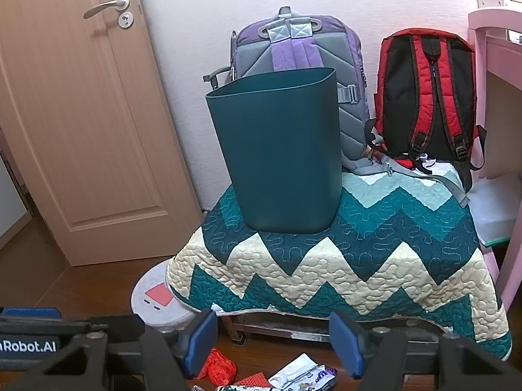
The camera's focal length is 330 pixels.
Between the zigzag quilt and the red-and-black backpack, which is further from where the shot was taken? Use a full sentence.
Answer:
Of the two, the red-and-black backpack and the zigzag quilt, the farther is the red-and-black backpack.
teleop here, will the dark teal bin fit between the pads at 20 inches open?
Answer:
Yes.
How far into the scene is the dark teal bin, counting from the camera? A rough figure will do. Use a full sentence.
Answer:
The dark teal bin is at a depth of 20 inches.
